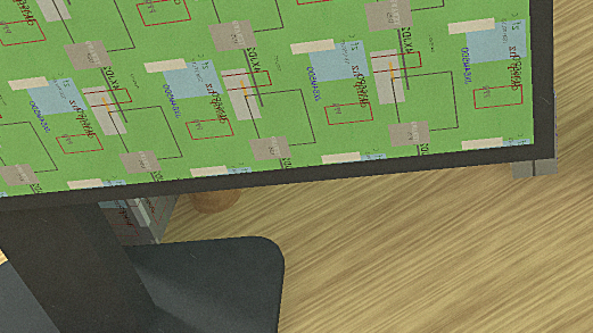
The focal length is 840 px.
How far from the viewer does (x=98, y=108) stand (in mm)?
380

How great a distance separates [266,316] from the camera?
519 mm

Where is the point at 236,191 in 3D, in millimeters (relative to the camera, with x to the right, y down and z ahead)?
(-44, 18, 609)

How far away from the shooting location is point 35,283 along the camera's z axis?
1.632 feet

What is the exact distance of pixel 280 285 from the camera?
0.538 metres

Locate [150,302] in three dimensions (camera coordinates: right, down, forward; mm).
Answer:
(-94, 88, 539)

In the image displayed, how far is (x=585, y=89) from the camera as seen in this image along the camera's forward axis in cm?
61.6

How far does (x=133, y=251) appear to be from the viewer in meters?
0.585

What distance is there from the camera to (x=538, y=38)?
0.334 metres

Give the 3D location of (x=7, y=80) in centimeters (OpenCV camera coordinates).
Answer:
(-12.8, -3.8, 37.3)

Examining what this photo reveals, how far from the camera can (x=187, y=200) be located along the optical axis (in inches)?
24.60

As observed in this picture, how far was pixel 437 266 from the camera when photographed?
1.740ft
